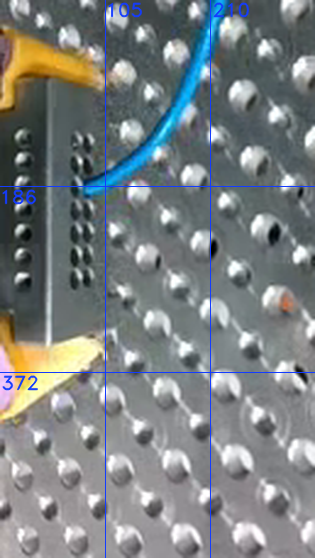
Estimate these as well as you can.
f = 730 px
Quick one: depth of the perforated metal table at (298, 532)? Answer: 19.9 centimetres.
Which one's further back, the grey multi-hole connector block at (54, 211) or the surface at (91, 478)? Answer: The surface at (91, 478).
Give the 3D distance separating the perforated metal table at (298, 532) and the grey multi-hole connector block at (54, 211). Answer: 12.6 centimetres.
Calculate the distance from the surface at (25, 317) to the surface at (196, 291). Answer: 10.5 centimetres.
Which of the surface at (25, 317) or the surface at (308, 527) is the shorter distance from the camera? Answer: The surface at (25, 317).
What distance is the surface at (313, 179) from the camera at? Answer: 19.6 centimetres.
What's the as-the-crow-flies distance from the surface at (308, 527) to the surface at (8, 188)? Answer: 13.0 centimetres.
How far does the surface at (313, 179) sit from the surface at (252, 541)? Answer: 9.9 centimetres.
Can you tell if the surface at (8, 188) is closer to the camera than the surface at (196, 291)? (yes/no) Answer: Yes.
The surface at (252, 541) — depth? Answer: 20.6 centimetres.
